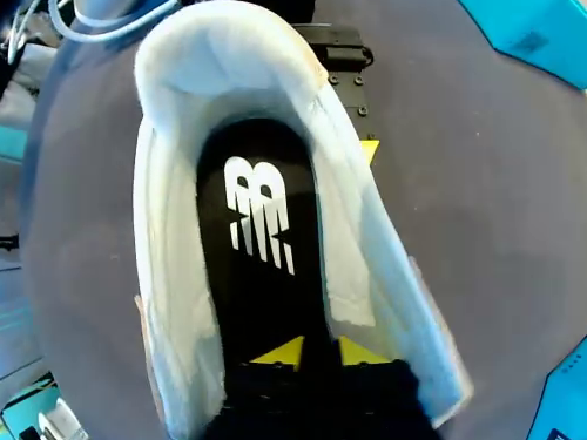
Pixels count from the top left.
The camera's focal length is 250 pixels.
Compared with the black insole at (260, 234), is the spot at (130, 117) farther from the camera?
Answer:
Yep
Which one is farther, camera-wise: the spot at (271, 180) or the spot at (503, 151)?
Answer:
The spot at (503, 151) is further.
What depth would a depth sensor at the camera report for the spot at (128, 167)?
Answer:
About 16.7 centimeters from the camera.
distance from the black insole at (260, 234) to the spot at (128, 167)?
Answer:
I'd say 14.1 centimeters.
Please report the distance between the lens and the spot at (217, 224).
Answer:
That's 11.6 centimeters.
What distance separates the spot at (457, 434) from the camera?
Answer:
Depth: 13.4 centimeters.
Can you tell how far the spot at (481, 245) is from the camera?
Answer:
It's roughly 15.0 centimeters from the lens.
